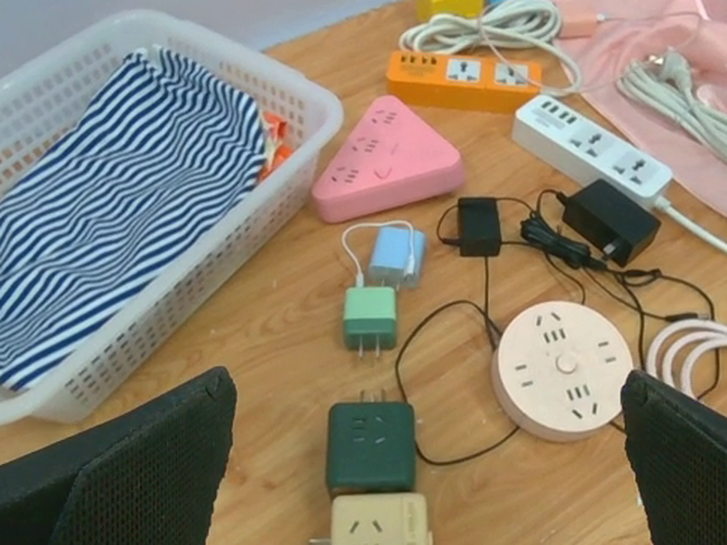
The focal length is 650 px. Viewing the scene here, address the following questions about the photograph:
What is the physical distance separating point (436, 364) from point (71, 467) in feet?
1.42

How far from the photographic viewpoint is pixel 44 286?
50.0 cm

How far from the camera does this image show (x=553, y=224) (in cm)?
58.1

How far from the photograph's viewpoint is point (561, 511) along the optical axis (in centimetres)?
43.2

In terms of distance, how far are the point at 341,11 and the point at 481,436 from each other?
1.819ft

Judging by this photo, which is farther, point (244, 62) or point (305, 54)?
point (305, 54)

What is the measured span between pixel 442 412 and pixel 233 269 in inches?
8.20

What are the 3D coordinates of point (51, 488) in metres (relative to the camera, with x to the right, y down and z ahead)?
(-0.037, 0.026, 0.080)

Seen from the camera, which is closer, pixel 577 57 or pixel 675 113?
pixel 675 113

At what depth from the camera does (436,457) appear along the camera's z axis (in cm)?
46.2

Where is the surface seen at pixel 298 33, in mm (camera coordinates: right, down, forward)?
(-75, -281, 781)

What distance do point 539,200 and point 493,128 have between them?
0.13 m

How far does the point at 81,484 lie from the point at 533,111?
605 mm

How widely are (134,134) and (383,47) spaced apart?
0.30 m

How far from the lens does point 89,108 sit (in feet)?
1.99

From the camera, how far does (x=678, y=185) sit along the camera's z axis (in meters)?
0.60

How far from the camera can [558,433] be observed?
43.9cm

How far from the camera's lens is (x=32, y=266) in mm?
509

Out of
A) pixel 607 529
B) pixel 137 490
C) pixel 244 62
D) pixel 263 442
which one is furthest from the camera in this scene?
pixel 244 62

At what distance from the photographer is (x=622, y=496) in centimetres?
43.4

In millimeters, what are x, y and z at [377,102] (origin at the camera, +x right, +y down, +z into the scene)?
(16, -166, 644)

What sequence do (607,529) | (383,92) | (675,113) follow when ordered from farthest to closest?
(383,92) > (675,113) > (607,529)

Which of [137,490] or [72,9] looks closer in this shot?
[137,490]
